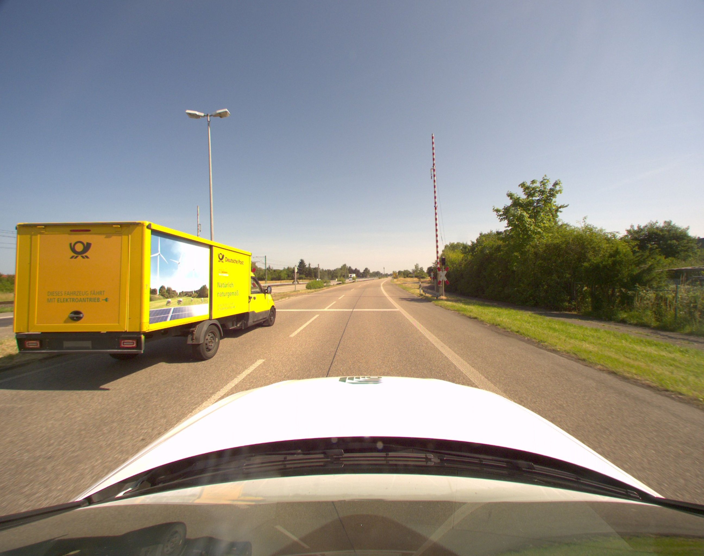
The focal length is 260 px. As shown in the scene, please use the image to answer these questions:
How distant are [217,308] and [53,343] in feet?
8.94

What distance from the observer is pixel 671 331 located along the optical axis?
8.44 m

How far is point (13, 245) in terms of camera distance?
2498 millimetres

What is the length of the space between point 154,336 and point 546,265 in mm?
17280

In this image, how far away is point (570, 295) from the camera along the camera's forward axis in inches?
524

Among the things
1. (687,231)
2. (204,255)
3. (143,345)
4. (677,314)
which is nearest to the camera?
(143,345)

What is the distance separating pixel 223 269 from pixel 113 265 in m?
2.33

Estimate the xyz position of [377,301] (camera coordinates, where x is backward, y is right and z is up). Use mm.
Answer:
(-16430, 1269, -1544)

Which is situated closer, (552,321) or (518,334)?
(518,334)

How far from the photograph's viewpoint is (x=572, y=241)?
13027mm

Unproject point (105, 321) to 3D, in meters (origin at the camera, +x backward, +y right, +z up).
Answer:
(-3.03, -2.89, -0.52)

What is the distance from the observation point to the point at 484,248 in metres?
21.3

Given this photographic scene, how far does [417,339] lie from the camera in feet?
21.8

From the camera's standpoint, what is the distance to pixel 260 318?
7.62 metres

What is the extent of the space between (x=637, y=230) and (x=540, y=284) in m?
44.2

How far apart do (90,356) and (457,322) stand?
8.64m

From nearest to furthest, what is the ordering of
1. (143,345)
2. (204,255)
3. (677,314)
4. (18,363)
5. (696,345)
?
(18,363)
(143,345)
(204,255)
(696,345)
(677,314)

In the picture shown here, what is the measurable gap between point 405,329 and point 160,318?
19.4 feet

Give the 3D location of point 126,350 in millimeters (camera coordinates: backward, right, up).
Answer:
(-3649, -3196, -1008)

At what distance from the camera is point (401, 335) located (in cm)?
675

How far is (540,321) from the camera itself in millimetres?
9765

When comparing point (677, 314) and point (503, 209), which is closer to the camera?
point (677, 314)
